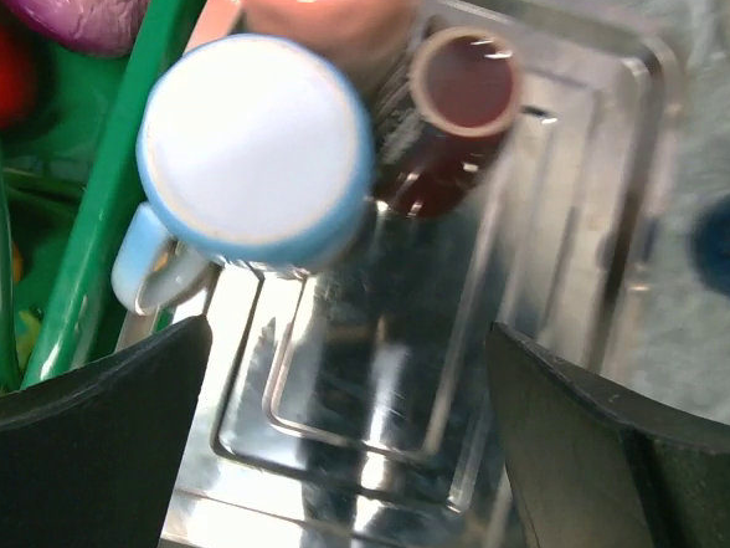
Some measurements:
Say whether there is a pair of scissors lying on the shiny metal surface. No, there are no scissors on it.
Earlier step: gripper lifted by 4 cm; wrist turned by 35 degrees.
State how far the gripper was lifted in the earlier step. 4 cm
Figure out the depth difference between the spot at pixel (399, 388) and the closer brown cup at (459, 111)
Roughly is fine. 0.08 metres
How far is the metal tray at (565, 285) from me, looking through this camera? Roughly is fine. 0.26 metres
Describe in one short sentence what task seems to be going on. A gripper seems to be placing or picking up cups on a metal tray.
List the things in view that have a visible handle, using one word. Mug
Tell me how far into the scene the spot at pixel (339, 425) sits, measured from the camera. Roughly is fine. 0.25 metres
